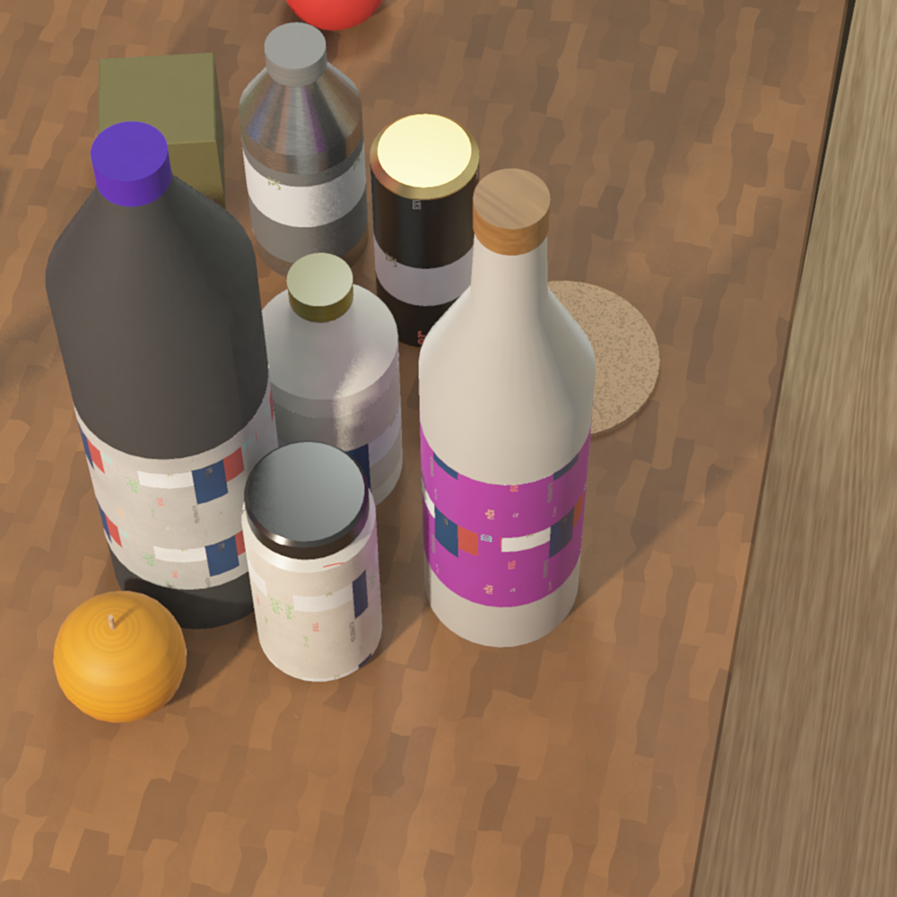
Query: Can you measure the can @ (422, 219) to the bottle @ (336, 368)?
Options: 99 millimetres | 27 millimetres | 190 millimetres | 52 millimetres
Result: 99 millimetres
Query: Let me check the distance from the spot at pixel (341, 512) to the jar @ (313, 560).
Options: 8 millimetres | 14 millimetres | 25 millimetres | 4 millimetres
Result: 25 millimetres
Query: how far away is the spot at pixel (553, 671) from the spot at pixel (104, 70)
Options: 730 millimetres | 407 millimetres
Result: 407 millimetres
Query: camera to the spot at pixel (421, 191) distance pls
Options: 4014 millimetres | 630 millimetres | 1168 millimetres | 2165 millimetres
Result: 1168 millimetres
Query: How far off is the jar @ (313, 560) from whoever took this picture?
Options: 354 millimetres | 1079 millimetres | 618 millimetres | 203 millimetres
Result: 1079 millimetres
Query: how far away is the can @ (422, 219) from the camera in this shot
Options: 1182 millimetres | 1711 millimetres | 2477 millimetres
Result: 1182 millimetres
Query: Along the viewing direction, how far away is the bottle @ (336, 368)?
Options: 754 millimetres | 1129 millimetres
Result: 1129 millimetres
Query: In this picture, how far from the camera is the spot at pixel (374, 425)?
Options: 1168 millimetres | 671 millimetres
Result: 1168 millimetres
